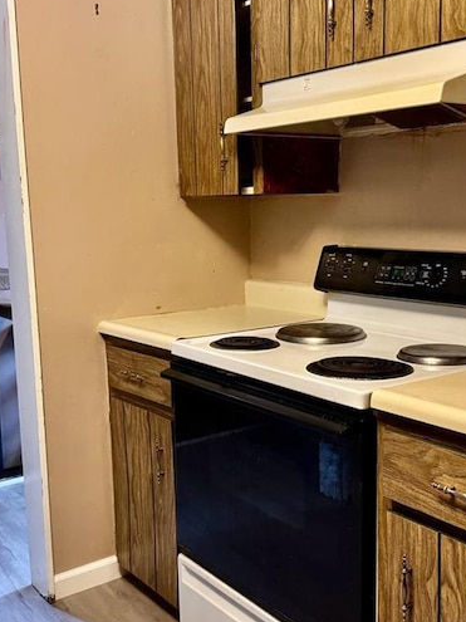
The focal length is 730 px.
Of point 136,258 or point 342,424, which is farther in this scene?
point 136,258

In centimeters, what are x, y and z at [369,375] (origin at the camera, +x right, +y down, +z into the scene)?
(29, 14, 155)

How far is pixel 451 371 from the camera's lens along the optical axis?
5.20 ft

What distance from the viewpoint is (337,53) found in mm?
1862

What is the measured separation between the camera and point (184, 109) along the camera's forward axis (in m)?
2.46

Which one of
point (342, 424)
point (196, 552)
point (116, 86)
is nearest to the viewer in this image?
point (342, 424)

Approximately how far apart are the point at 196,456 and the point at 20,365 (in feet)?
2.50

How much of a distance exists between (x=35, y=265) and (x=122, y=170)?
1.42ft

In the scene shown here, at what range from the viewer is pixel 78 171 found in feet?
7.66

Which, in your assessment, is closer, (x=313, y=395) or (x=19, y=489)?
(x=313, y=395)

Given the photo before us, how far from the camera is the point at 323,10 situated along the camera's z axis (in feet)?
6.19

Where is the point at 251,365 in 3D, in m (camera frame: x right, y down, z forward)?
(0.05, 0.13, 1.72)

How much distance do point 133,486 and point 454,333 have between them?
1133 mm

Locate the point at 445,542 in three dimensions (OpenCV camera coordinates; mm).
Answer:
(391, 426, 1311)

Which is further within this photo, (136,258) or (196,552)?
(136,258)

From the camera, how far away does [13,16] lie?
2.17 metres

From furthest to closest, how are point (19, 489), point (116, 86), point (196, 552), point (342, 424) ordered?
point (19, 489) → point (116, 86) → point (196, 552) → point (342, 424)

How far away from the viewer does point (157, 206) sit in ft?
8.25

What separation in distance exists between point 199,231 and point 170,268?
0.18 m

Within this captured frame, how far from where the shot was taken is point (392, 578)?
4.70ft

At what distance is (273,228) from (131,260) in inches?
20.9

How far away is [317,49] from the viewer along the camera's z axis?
1917 millimetres

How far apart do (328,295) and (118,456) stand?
880 mm
